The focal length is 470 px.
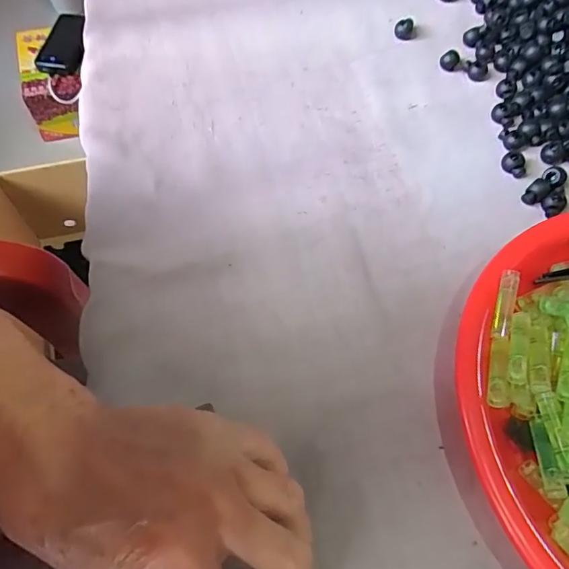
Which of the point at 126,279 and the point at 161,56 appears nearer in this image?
the point at 126,279

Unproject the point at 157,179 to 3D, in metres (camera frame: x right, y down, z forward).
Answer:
(-0.091, -0.075, 0.335)

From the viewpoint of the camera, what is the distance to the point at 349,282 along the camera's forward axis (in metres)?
0.298

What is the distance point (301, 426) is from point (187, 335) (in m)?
0.083

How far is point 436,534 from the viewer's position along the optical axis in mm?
236

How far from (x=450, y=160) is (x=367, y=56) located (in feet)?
0.405

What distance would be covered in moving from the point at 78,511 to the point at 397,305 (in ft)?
0.665

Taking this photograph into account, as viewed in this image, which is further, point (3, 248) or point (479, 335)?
point (3, 248)

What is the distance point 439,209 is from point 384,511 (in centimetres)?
20.2

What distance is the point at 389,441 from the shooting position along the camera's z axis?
0.252m

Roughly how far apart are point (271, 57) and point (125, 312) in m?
0.256

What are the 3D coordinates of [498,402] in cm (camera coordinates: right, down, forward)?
(11.2, 6.2, 24.8)

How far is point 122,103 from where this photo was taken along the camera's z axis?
14.17 inches

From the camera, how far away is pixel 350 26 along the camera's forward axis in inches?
16.31

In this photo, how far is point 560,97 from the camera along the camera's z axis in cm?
36.8

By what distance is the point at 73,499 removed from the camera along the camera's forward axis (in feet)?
0.569

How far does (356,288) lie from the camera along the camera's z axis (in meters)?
0.296

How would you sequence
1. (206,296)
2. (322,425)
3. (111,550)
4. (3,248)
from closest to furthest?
(111,550) → (322,425) → (206,296) → (3,248)

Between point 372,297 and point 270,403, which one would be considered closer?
point 270,403

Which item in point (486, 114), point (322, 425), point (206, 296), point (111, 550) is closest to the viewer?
point (111, 550)

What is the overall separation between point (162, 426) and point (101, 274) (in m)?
0.123

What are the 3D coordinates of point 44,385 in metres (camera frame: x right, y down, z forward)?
(-0.104, 0.044, 0.204)

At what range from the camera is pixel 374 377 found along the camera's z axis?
0.871ft
